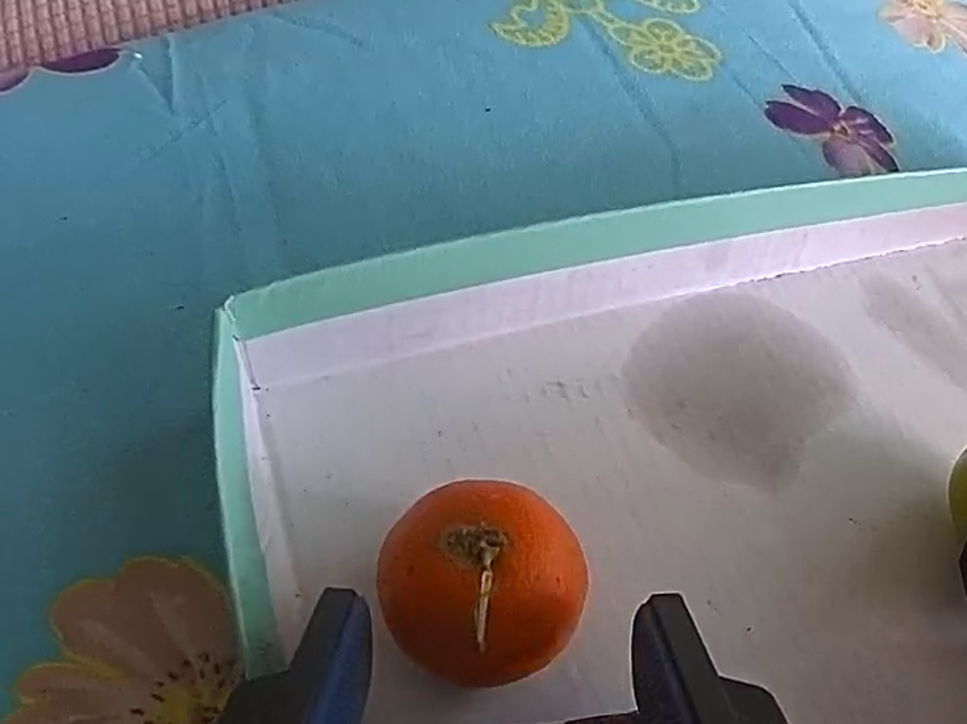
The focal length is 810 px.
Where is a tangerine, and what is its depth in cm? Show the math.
Location: (482, 573)
Opposite edges: (377, 583), (586, 583)
Size in pixels = 586 − 377 = 209 px
Actual size ≈ 3.5 cm
Distance = focal length × actual size / size in pixels = 810 × 3.5 / 209 = 13.6 cm
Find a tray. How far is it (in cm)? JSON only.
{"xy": [746, 394], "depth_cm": 18.5}
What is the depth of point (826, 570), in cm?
16.5
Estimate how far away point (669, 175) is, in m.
0.222
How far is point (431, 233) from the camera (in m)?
0.202
